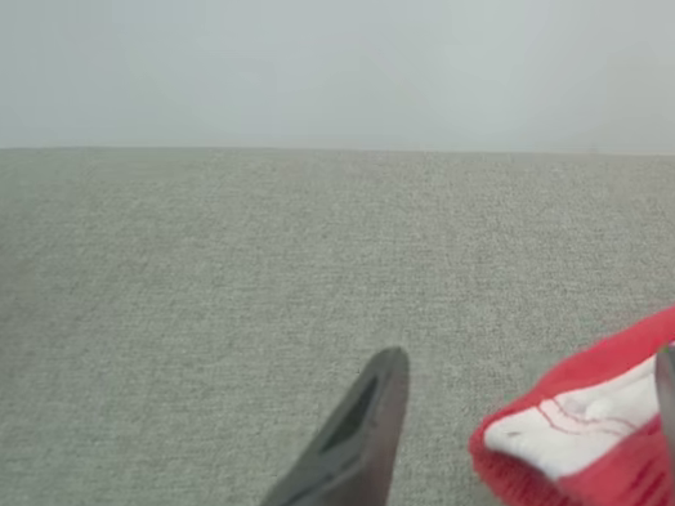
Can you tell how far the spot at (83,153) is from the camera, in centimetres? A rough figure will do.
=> 35
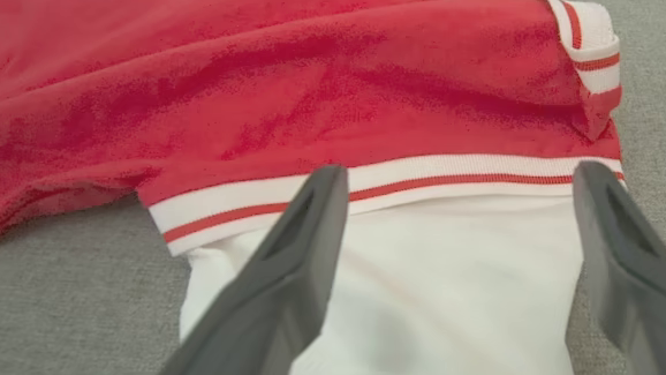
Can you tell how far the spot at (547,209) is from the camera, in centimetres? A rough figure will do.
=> 18
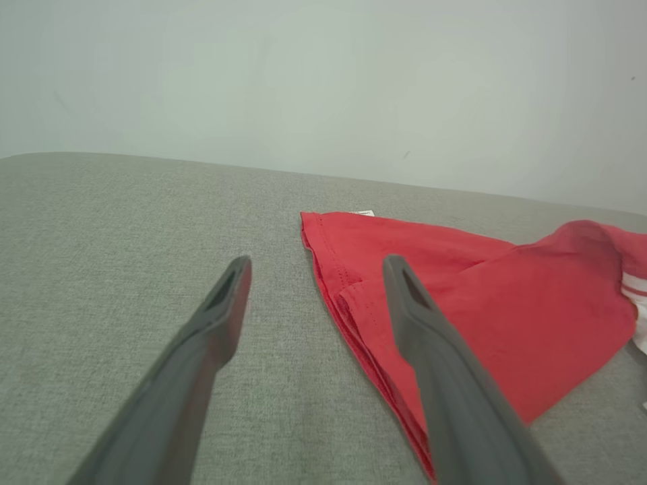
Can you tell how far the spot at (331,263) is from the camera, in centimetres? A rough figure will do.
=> 24
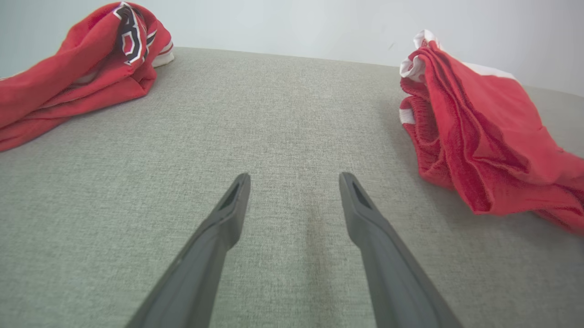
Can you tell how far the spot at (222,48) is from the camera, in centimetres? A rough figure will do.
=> 53
